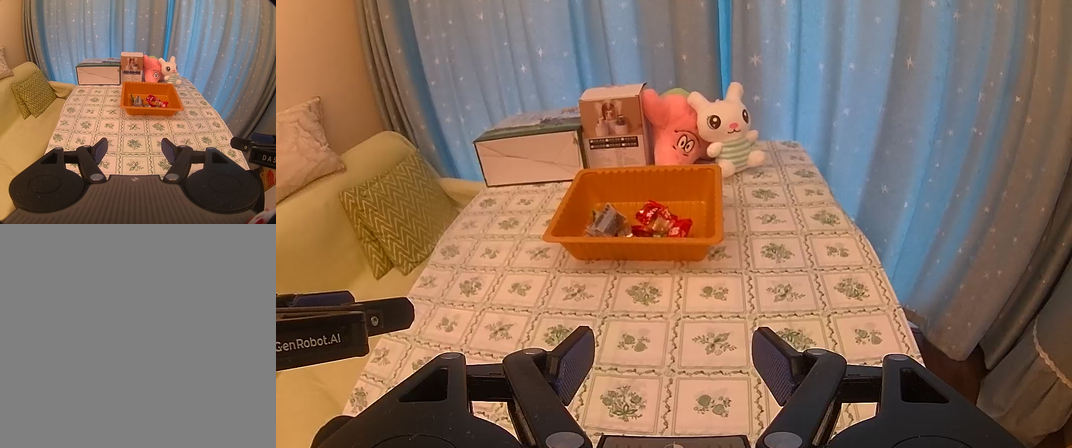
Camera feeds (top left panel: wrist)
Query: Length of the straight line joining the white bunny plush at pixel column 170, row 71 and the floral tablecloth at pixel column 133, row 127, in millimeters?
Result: I get 438 millimetres.
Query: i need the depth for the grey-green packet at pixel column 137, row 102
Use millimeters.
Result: It's 581 millimetres away.
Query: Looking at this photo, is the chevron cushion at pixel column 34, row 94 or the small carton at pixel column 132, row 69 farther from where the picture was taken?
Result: the chevron cushion
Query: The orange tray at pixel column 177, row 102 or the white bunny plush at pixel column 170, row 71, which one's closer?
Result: the orange tray
